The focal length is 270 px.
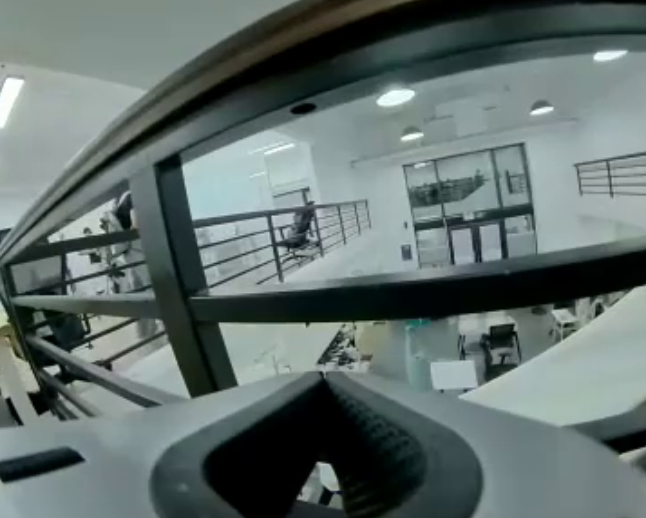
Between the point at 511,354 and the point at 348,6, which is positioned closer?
the point at 348,6

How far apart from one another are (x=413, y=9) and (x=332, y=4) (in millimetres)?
57

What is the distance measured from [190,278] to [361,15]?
0.29 metres

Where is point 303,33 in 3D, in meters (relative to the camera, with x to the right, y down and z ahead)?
(-0.014, -0.158, 0.156)

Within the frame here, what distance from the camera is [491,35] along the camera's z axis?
0.408ft

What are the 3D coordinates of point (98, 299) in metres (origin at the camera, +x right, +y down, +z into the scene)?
(-0.369, 0.072, 0.375)

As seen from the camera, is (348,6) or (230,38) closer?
(348,6)

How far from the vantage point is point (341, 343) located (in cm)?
468.7

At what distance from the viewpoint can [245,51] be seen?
17.5 centimetres

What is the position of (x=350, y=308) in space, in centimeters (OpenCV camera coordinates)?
(2.1, 3.8, 20.6)

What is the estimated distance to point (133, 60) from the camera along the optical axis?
1.50 m

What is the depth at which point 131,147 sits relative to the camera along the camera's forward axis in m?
0.25

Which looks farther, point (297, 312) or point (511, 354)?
point (511, 354)

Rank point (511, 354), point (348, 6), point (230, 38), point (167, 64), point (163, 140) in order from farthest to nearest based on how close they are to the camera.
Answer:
point (511, 354), point (167, 64), point (163, 140), point (230, 38), point (348, 6)

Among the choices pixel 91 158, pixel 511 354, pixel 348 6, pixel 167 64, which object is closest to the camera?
pixel 348 6

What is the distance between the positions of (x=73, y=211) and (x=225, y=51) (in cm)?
38.5

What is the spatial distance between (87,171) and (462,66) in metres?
0.44

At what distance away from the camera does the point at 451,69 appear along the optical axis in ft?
0.52

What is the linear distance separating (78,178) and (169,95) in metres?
0.23

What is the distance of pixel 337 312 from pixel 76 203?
1.421ft

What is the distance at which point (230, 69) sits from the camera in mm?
182

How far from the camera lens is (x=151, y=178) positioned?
0.846 ft

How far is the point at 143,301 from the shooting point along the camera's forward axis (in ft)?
1.02
